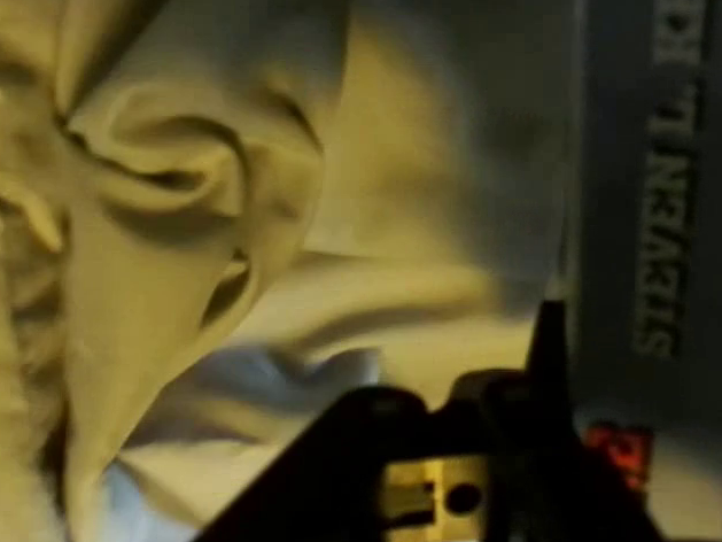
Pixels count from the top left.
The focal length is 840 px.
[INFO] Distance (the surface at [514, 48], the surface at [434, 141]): 3.1 cm
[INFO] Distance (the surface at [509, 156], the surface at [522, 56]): 2.7 cm
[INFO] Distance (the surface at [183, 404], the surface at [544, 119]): 12.9 cm
